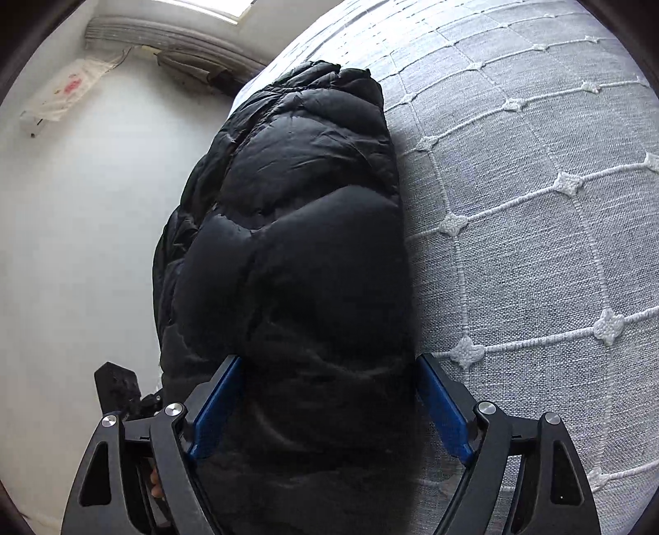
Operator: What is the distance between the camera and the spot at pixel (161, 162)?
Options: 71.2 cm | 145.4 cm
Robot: 145.4 cm
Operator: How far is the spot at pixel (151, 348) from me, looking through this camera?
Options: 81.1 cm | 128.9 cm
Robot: 128.9 cm
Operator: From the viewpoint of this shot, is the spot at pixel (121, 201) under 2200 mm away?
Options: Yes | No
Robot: Yes
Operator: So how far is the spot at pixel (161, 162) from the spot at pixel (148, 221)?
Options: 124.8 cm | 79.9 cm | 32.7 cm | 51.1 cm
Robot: 51.1 cm
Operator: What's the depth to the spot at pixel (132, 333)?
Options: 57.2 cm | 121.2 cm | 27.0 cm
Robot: 121.2 cm
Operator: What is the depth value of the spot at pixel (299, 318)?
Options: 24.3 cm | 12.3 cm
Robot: 12.3 cm
